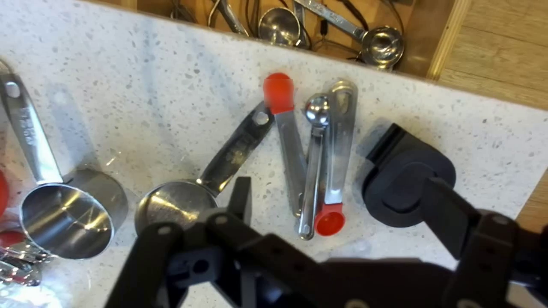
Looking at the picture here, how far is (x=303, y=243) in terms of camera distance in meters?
0.260

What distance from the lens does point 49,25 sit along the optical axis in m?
0.197

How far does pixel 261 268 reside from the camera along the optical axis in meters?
0.086

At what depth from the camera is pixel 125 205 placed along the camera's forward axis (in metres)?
0.243

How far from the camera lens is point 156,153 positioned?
9.14 inches

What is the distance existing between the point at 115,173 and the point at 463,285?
23.5 centimetres

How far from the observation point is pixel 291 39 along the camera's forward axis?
0.326 meters

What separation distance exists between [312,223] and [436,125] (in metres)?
0.113

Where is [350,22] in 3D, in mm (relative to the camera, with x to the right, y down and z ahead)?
(76, -136, 323)

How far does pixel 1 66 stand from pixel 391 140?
10.28 inches

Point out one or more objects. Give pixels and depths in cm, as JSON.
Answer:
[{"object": "slim all-silver spoon", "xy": [312, 179], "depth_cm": 23.0}]

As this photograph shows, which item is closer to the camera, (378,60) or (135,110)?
(135,110)

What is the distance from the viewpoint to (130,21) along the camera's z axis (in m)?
0.195

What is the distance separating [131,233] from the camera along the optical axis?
26.2 cm

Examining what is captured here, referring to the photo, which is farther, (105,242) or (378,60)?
(378,60)

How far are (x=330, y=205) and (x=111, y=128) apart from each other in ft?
0.556

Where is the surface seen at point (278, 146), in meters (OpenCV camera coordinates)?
(0.002, -0.006, 0.226)

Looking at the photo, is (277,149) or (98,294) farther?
(98,294)
